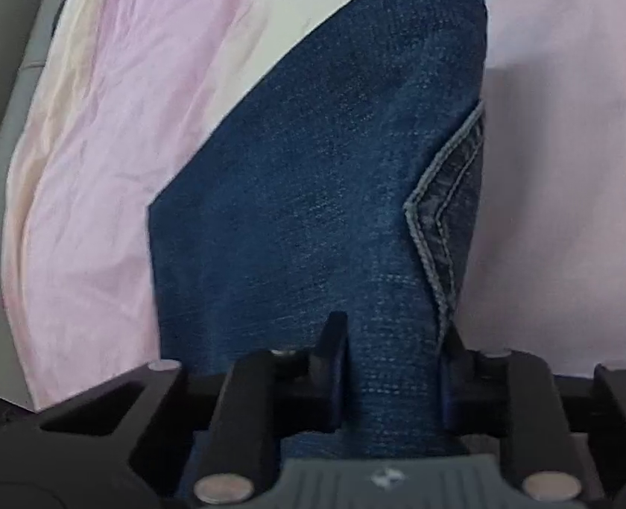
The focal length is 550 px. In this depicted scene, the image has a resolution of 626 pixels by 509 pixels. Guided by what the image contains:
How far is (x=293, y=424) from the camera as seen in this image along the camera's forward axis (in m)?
0.095

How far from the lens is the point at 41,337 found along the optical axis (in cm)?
55.2

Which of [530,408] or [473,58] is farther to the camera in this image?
[473,58]

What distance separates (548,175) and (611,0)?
56 mm

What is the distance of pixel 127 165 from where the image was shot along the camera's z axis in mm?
499

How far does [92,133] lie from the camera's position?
22.77 inches

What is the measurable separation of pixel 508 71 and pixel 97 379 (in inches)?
17.30

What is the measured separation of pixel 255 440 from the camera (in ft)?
0.233

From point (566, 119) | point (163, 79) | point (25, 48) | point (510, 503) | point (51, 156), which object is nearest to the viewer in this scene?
point (510, 503)

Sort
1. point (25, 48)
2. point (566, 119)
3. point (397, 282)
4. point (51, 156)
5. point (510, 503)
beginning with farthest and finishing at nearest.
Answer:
point (25, 48) → point (51, 156) → point (566, 119) → point (397, 282) → point (510, 503)

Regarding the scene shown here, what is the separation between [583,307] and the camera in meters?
0.128

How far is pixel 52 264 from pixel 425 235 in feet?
1.740

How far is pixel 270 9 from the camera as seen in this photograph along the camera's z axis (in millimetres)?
398

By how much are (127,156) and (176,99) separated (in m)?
0.079

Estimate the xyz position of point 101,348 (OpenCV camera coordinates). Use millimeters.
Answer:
(-191, 86, 473)

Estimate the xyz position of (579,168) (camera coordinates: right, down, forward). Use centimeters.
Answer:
(7.1, -2.2, 13.7)

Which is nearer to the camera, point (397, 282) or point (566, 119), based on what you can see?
point (397, 282)

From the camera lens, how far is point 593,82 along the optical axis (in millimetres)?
136

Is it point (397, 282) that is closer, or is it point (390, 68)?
point (397, 282)

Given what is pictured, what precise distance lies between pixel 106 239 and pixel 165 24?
225 mm

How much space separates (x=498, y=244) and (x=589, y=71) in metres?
0.057

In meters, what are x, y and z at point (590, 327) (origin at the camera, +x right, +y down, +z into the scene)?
(0.068, 0.019, 0.125)

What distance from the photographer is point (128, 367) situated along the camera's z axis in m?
0.443
